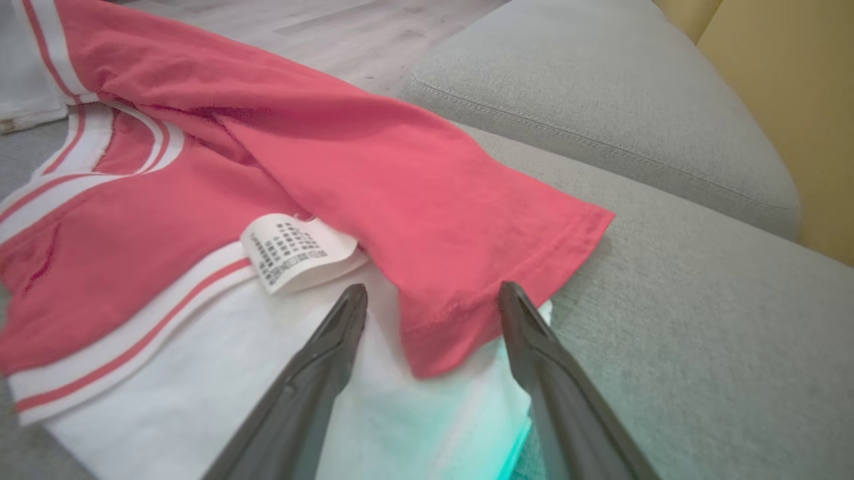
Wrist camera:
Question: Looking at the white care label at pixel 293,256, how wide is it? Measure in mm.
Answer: About 29 mm.

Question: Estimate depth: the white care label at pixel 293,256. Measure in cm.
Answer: About 9.9 cm.

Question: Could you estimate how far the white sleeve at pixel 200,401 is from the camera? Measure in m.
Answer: About 0.092 m.

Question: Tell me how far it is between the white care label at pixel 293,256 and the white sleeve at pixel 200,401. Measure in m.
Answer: About 0.049 m.

